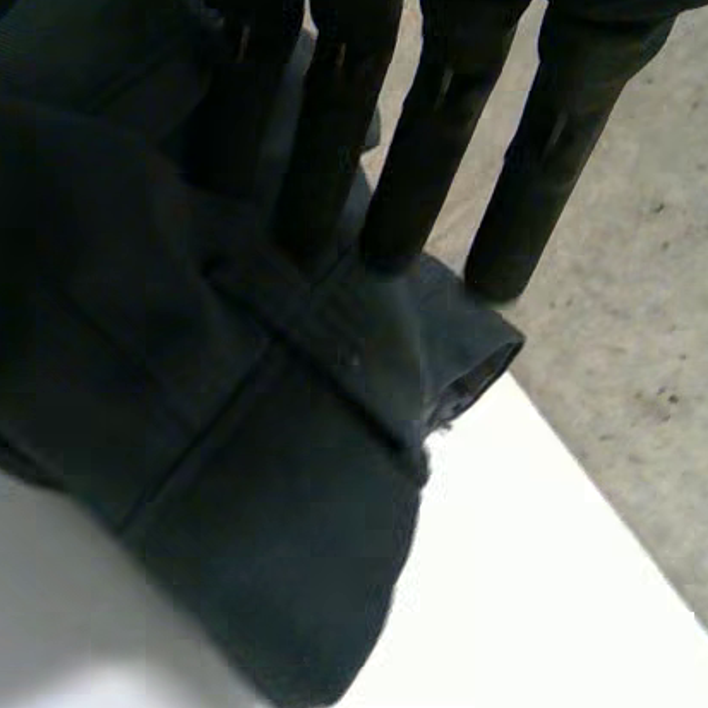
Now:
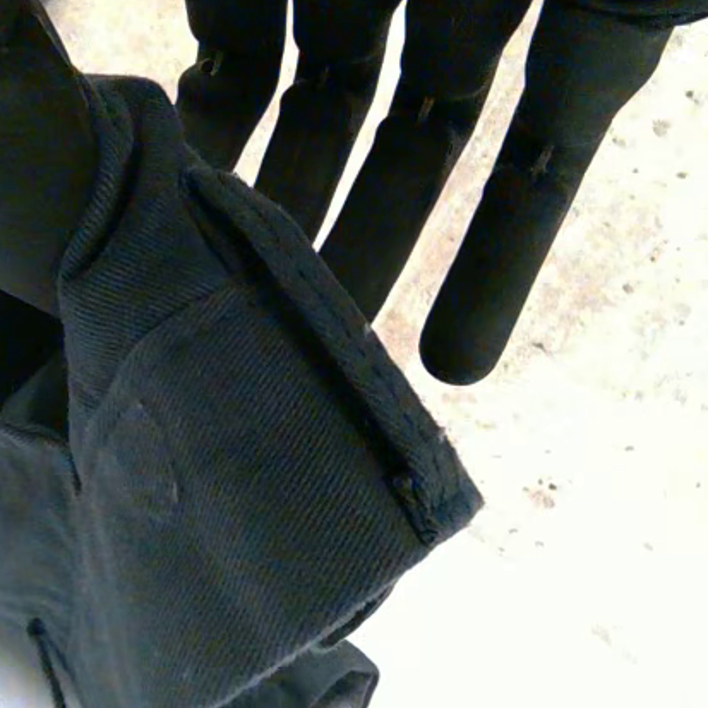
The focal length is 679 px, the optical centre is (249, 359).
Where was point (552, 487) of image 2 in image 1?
[673, 399]
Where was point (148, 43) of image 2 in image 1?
out of view
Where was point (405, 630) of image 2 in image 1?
[482, 468]
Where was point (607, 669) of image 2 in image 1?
[678, 613]
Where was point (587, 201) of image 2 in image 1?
out of view
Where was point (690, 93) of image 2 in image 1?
out of view
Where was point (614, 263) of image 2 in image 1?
out of view
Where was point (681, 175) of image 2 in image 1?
out of view
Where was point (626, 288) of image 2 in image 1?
out of view
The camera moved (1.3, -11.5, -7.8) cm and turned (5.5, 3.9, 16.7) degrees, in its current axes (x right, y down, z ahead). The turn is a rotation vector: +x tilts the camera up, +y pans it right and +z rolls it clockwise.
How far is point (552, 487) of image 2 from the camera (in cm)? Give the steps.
In image 1: (673, 399)
Lens distortion: small
Without the rotation = (673, 399) rotated by (-5.5, -3.9, -16.7) degrees = (616, 348)
Disparity in y = 348 − 487 = -139 px
Pixels from centre = 348 − 359 = -11 px
Depth = (focal length × move down − pixels from centre × move ahead) / disparity = (679 × (-11.5) − (-11) × (-7.8)) / (-139) = (-7808.5 − 85.8) / (-139) = -7894.3 / (-139) = 56.8 cm
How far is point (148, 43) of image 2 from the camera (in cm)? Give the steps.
In image 1: out of view, so can't triangulate
Depth by eye ≈ 75.6 cm
